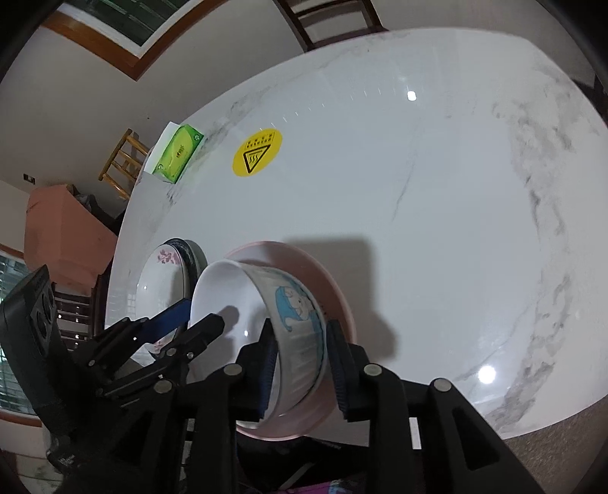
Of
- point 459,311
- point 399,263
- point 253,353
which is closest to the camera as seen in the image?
point 253,353

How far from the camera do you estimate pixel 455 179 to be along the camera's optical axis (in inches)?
7.52

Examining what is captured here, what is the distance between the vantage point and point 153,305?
1.153 ft

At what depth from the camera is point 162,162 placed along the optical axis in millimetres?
420

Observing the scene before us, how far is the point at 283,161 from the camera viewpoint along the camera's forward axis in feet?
1.00

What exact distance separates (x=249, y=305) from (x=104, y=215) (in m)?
2.84

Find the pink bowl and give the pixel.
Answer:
(327, 277)

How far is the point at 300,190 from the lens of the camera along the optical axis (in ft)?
0.91

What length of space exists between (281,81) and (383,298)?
0.47 metres

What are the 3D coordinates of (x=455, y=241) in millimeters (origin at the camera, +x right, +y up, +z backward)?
(143, 20, -181)

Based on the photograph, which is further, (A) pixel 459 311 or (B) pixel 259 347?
(A) pixel 459 311

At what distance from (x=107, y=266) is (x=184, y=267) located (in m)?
2.24

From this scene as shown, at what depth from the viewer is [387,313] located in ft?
0.65

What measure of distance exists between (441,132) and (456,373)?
257 millimetres

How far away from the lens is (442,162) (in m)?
0.20

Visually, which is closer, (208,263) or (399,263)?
(399,263)

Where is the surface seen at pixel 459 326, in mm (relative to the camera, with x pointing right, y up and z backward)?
(138, -55, -162)

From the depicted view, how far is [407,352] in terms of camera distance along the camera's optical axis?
0.588 feet
